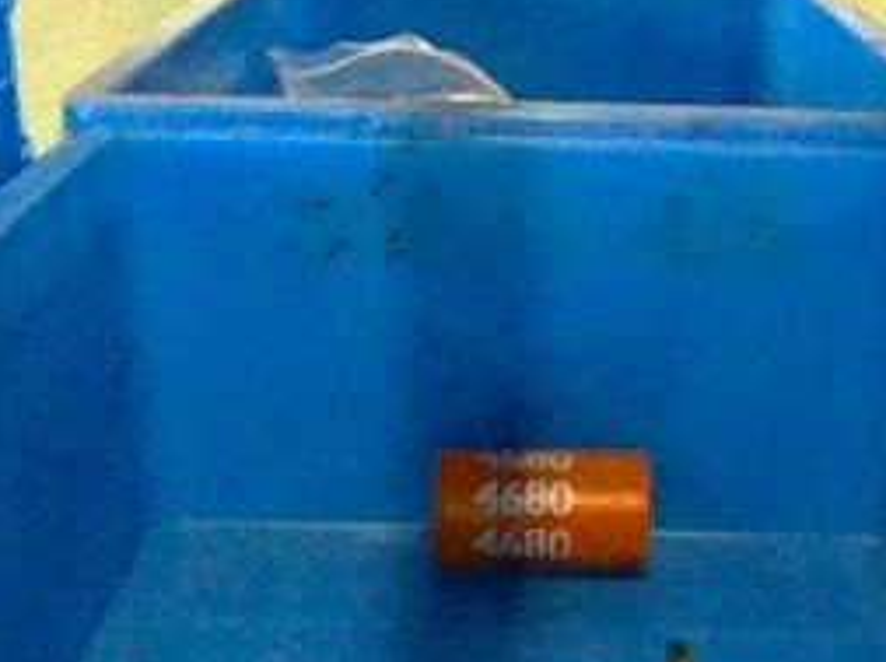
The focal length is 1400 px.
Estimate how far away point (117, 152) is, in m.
0.489
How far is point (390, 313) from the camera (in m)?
0.515
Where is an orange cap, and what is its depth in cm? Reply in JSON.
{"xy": [541, 513], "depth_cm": 50.2}
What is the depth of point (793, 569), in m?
0.530
